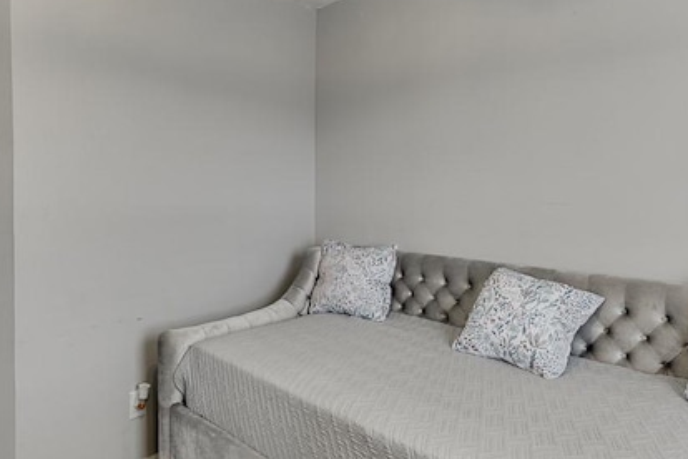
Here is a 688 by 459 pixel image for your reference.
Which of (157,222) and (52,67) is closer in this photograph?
(52,67)

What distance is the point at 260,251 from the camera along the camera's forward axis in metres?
2.88

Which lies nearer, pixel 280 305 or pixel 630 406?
pixel 630 406

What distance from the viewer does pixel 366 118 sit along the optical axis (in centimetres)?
291

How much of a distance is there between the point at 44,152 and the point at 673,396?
2451 mm

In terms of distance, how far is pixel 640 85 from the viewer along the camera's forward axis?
2026 mm

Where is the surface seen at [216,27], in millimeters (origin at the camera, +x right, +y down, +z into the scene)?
(-692, -1095, 2539)

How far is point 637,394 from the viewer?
177cm

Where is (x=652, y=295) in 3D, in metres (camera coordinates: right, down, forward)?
(1.14, 0.23, 2.00)

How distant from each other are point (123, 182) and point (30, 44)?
68 cm

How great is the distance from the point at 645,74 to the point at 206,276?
2.16m

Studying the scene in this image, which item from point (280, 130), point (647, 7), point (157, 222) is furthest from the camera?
point (280, 130)

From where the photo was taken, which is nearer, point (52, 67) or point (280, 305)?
point (52, 67)

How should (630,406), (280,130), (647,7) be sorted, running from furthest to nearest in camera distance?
(280,130), (647,7), (630,406)

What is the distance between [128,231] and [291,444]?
3.94 ft

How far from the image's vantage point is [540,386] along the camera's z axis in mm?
1832

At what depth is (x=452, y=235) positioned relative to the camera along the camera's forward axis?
2627 mm

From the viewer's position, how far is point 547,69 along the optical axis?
2.25 meters

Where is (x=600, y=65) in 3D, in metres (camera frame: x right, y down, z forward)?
(1.05, -0.68, 2.11)

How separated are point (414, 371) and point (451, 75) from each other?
1.49m

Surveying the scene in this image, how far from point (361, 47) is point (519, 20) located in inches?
36.6

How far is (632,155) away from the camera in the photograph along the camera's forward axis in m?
2.07

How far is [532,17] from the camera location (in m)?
2.27
